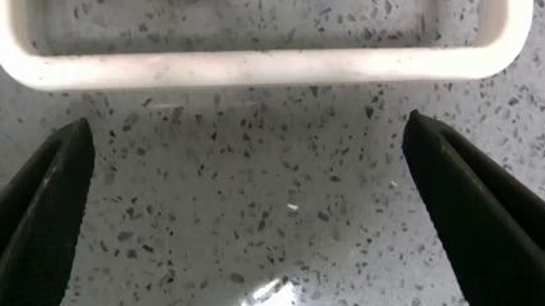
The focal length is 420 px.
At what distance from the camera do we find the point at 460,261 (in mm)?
103

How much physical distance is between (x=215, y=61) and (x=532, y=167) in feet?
0.430

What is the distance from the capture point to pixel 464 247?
0.329ft

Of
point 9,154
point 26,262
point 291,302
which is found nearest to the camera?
point 26,262

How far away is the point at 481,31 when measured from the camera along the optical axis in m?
0.130

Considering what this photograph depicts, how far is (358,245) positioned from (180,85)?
0.091m

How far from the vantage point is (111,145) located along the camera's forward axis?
14.2cm

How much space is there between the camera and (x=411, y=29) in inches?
6.31

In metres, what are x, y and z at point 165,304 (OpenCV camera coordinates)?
(-0.039, 0.055, 0.147)

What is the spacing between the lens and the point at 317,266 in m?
0.157

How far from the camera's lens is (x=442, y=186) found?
0.108 metres

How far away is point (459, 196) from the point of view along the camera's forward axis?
10.1 cm

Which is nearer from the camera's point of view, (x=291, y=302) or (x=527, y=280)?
(x=527, y=280)

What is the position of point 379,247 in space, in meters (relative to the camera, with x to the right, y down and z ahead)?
(0.039, 0.035, 0.161)

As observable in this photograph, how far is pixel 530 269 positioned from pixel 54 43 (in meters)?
0.146

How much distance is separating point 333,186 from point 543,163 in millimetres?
81

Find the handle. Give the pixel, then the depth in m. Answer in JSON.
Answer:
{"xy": [249, 69], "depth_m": 0.112}

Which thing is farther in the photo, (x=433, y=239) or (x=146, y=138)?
(x=433, y=239)
